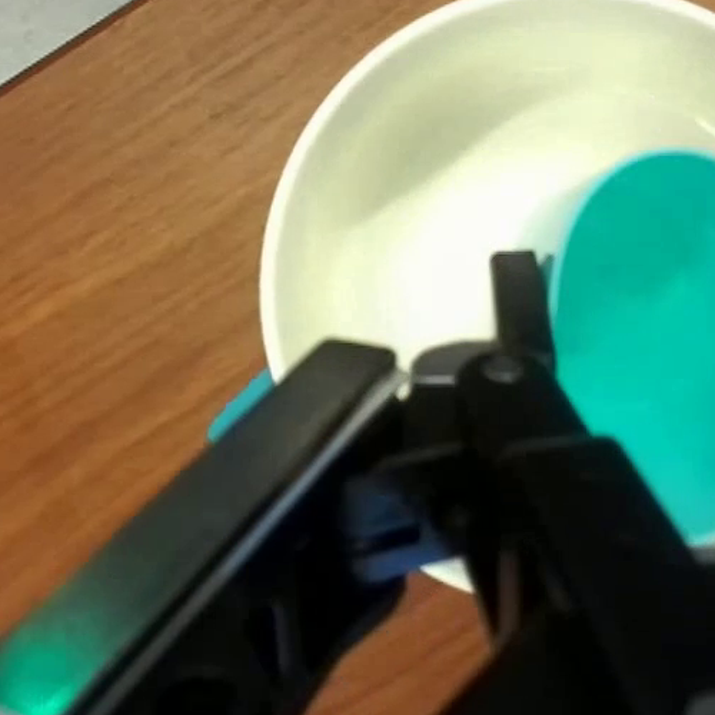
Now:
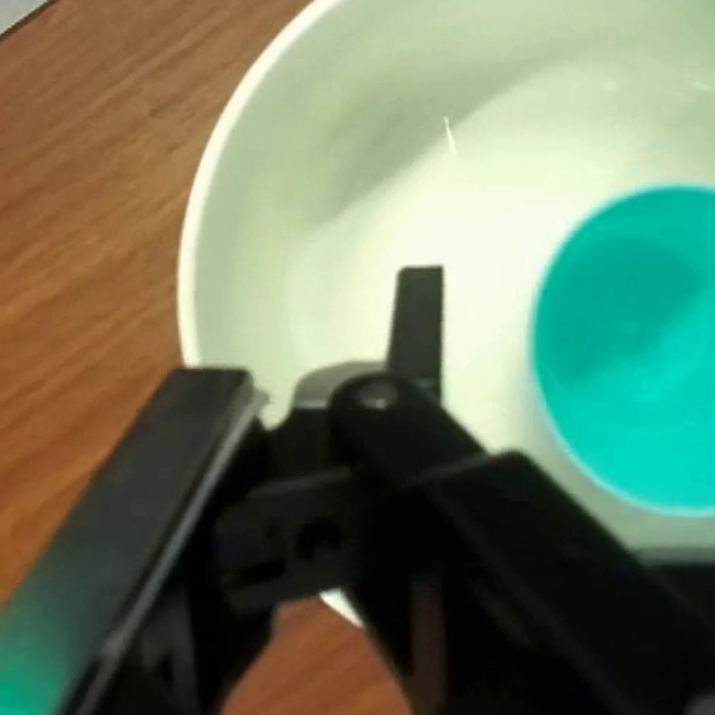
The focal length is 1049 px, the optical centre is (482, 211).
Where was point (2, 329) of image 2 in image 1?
[73, 305]
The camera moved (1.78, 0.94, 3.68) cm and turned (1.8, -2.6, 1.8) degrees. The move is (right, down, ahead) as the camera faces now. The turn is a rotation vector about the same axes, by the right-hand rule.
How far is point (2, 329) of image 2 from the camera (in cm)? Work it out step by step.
In image 1: (73, 305)
Lens distortion: small
With the camera's turn undone = (73, 305) rotated by (-1.8, 2.6, -1.8) degrees = (129, 348)
Disparity in x = 129 - 2 = 127 px
Pixels from centre = 129 - 482 = -353 px
Depth = (focal length * move right - pixels from centre * move ahead) / disparity = (1049 * 1.78 - (-353) * 3.68) / 127 = (1867.22 - (-1299.04)) / 127 = 3166.26 / 127 = 24.9 cm
